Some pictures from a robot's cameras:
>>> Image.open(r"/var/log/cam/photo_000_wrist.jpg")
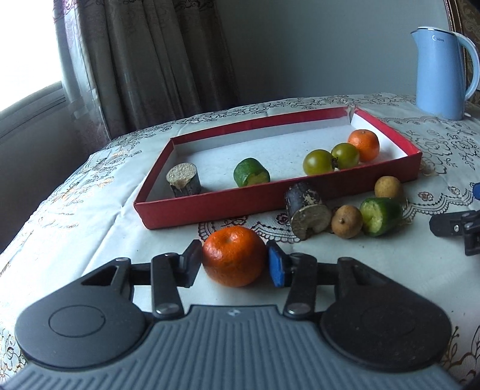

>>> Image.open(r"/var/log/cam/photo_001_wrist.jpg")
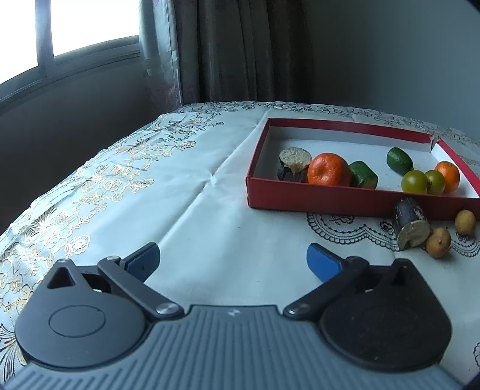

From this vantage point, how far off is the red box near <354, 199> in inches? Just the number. 7.0
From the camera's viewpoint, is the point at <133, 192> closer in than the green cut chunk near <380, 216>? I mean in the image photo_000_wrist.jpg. no
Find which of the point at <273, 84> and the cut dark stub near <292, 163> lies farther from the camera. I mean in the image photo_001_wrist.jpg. point at <273, 84>
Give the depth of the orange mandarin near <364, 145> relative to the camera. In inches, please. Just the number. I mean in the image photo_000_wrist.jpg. 9.0
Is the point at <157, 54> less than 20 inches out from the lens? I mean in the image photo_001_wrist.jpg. no
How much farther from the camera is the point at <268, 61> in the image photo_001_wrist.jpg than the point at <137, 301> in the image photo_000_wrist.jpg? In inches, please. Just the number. 27.6
